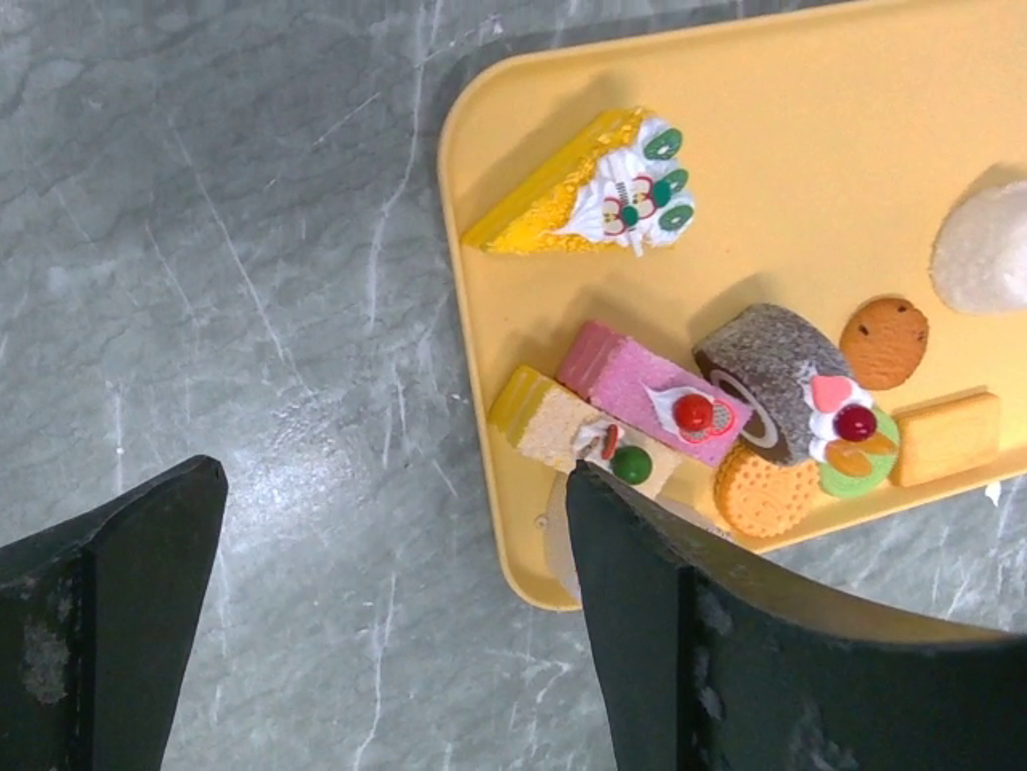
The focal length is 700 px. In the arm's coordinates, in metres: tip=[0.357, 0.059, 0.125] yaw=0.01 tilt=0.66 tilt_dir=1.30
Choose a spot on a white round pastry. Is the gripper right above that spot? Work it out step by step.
White round pastry: at (1014, 241)
Going straight down, the gripper lands at: (341, 357)
Gap right in the image ≈ 0.270 m
Gap up in the image ≈ 0.043 m
Image right, in the arm's axes = (cos(yaw), sin(yaw)) = (cos(0.01), sin(0.01)) = (1.000, 0.010)
Image up, in the arm's axes = (-sin(yaw), cos(yaw)) = (-0.010, 1.000)
Move = gap right · image right + gap up · image up = 0.270 · (1.000, 0.010) + 0.043 · (-0.010, 1.000) = (0.270, 0.046) m
Target = tip + move = (0.357, 0.059) + (0.270, 0.046) = (0.627, 0.105) m
Length of the move = √(0.270² + 0.046²) = 0.274 m
Lined up (within 0.02 m)? 0.274 ≥ 0.02, so no
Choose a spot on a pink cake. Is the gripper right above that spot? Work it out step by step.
Pink cake: at (655, 397)
Going straight down, the gripper lands at: (341, 357)
Gap right in the image ≈ 0.109 m
Gap up in the image ≈ -0.011 m
Image right, in the arm's axes = (cos(yaw), sin(yaw)) = (cos(0.01), sin(0.01)) = (1.000, 0.010)
Image up, in the arm's axes = (-sin(yaw), cos(yaw)) = (-0.010, 1.000)
Move = gap right · image right + gap up · image up = 0.109 · (1.000, 0.010) + (-0.011) · (-0.010, 1.000) = (0.109, -0.010) m
Target = tip + move = (0.357, 0.059) + (0.109, -0.010) = (0.466, 0.049) m
Length of the move = √(0.109² + (-0.010)²) = 0.109 m
Lined up (within 0.02 m)? 0.109 ≥ 0.02, so no
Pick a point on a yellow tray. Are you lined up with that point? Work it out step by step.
Yellow tray: at (859, 108)
Going straight down, the gripper lands at: (341, 357)
Gap right in the image ≈ 0.208 m
Gap up in the image ≈ 0.094 m
Image right, in the arm's axes = (cos(yaw), sin(yaw)) = (cos(0.01), sin(0.01)) = (1.000, 0.010)
Image up, in the arm's axes = (-sin(yaw), cos(yaw)) = (-0.010, 1.000)
Move = gap right · image right + gap up · image up = 0.208 · (1.000, 0.010) + 0.094 · (-0.010, 1.000) = (0.207, 0.096) m
Target = tip + move = (0.357, 0.059) + (0.207, 0.096) = (0.564, 0.155) m
Length of the move = √(0.207² + 0.096²) = 0.228 m
Lined up (within 0.02 m)? 0.228 ≥ 0.02, so no
